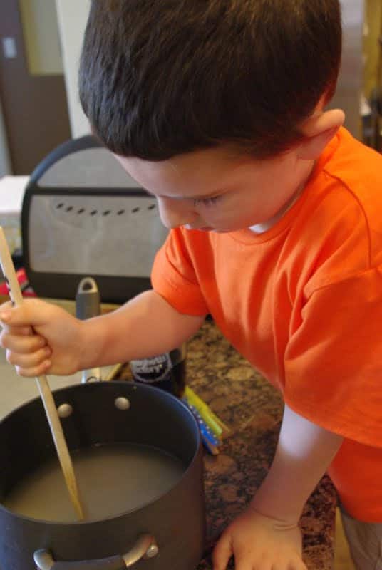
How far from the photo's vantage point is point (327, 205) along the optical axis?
1.69ft

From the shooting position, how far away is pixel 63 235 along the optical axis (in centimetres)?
99

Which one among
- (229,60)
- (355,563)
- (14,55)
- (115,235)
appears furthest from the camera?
(14,55)

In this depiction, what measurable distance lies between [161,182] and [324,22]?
0.53ft

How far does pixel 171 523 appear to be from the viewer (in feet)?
1.52

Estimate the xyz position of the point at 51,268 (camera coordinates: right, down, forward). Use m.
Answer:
(-0.23, -0.03, 1.00)

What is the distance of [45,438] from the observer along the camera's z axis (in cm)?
62

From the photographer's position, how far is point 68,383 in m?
0.81

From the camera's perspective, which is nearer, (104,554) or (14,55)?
(104,554)

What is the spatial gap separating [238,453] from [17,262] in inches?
26.8

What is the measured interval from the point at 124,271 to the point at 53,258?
5.1 inches

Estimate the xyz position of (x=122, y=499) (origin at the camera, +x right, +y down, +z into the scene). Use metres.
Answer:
(-0.07, 0.20, 0.57)

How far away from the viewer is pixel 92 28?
44cm

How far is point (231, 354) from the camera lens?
87 centimetres

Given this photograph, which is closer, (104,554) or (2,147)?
(104,554)

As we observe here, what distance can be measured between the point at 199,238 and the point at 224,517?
0.30 m

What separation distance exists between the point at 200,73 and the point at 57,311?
33 centimetres

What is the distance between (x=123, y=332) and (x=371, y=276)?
0.31 meters

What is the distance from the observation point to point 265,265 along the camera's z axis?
1.94ft

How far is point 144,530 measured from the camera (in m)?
0.45

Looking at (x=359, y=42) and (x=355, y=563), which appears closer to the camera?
(x=355, y=563)

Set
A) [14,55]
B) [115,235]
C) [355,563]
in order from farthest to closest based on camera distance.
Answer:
[14,55] → [115,235] → [355,563]

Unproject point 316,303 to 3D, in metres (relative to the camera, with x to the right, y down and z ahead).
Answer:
(0.11, 0.02, 0.51)
